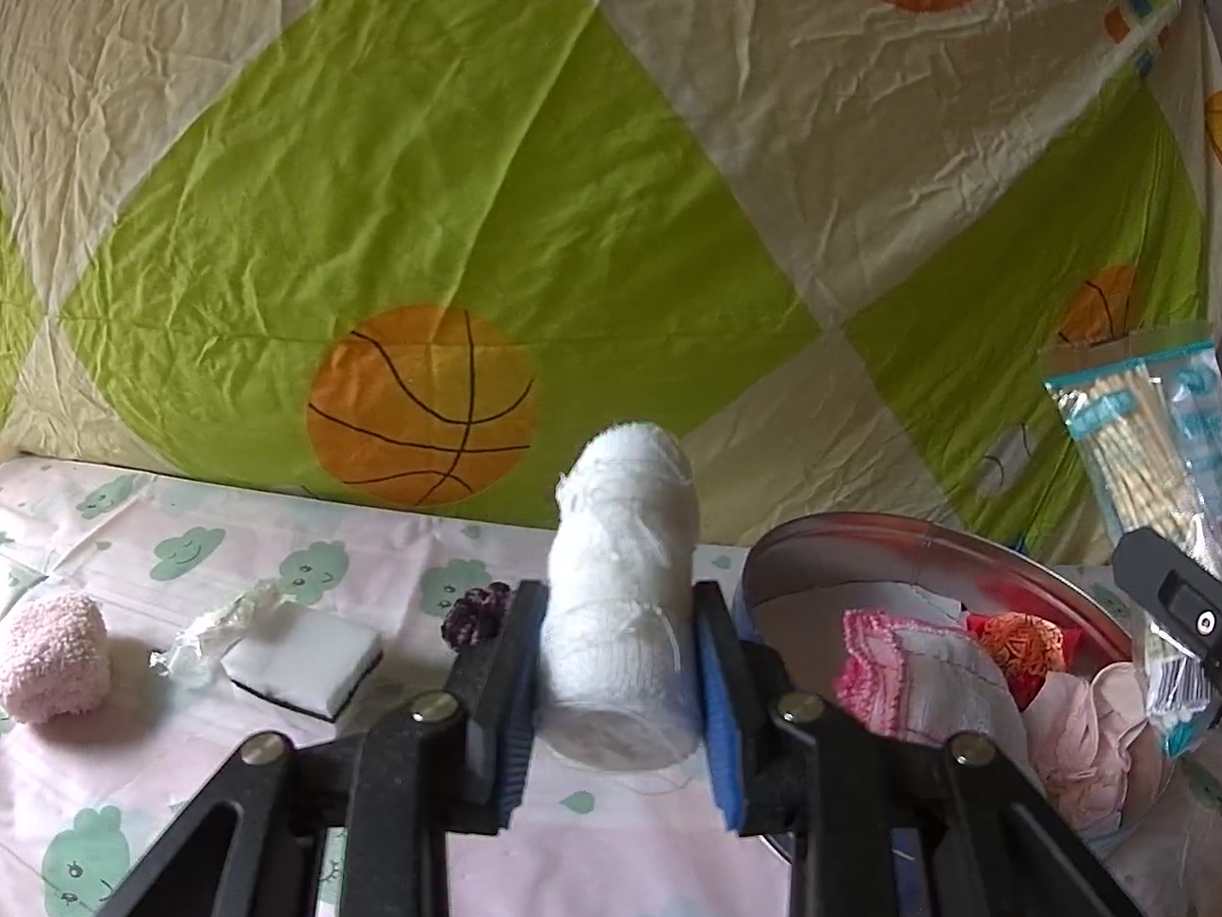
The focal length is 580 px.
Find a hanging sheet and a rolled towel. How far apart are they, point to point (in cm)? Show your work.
Hanging sheet: at (463, 120), depth ≈ 26.5 cm
Rolled towel: at (619, 611), depth ≈ 10.0 cm
Gap across the image ≈ 22.4 cm
Depth gap = 26.5 − 10.0 = 16.5 cm
Straight-line distance = √(gap across the image² + depth gap²) = √(22.4² + 16.5²) = 27.8 cm
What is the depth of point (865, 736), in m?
0.07
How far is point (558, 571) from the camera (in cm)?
11.4
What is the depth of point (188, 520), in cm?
32.7
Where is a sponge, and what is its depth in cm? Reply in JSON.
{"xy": [303, 654], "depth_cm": 21.7}
